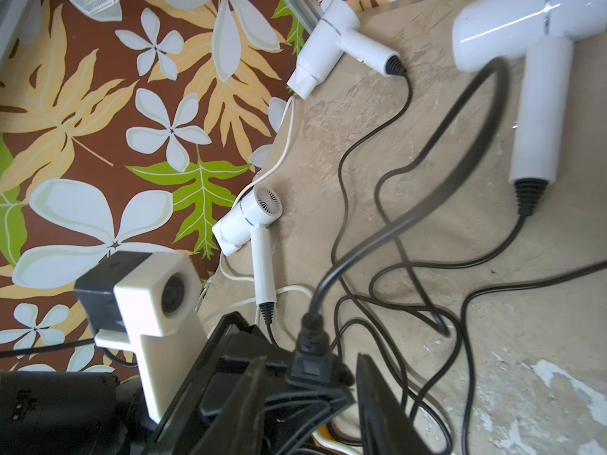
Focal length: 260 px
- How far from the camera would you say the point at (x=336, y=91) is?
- Approx. 47.8 centimeters.
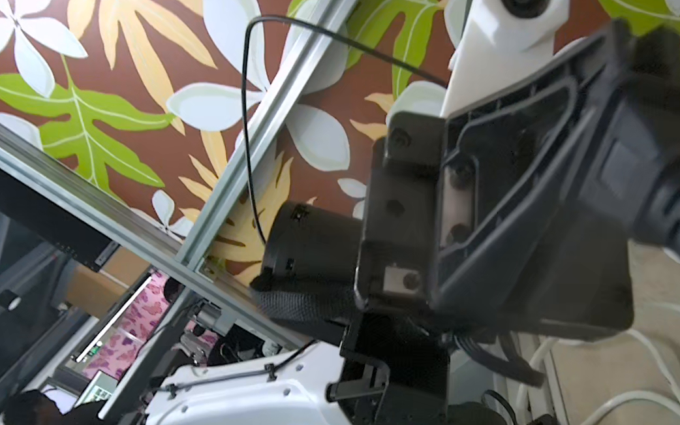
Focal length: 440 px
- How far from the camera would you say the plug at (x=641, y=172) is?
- Approx. 7.4 centimeters.
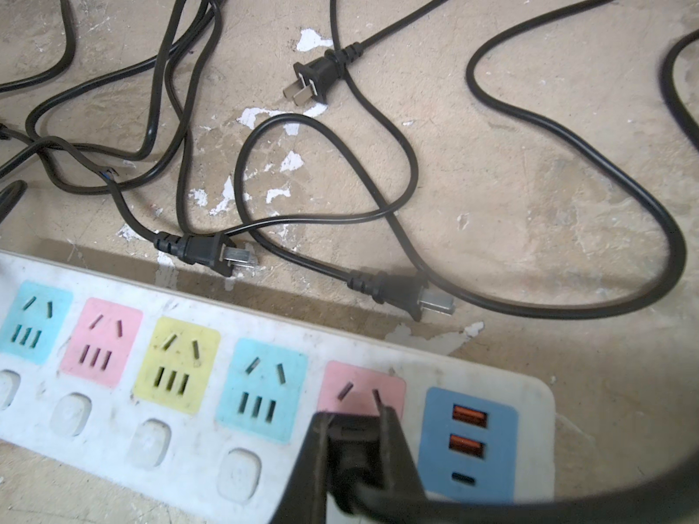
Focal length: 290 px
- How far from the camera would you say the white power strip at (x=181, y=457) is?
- Approx. 11.3 centimeters.
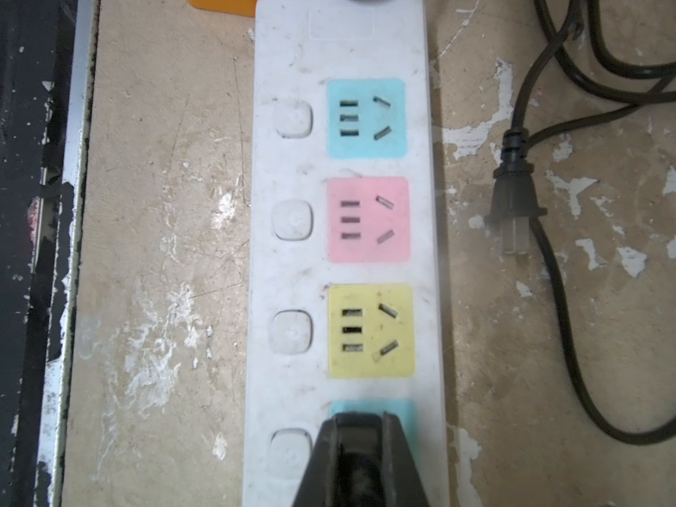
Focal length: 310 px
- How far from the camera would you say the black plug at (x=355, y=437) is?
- Approx. 8.7 centimeters.
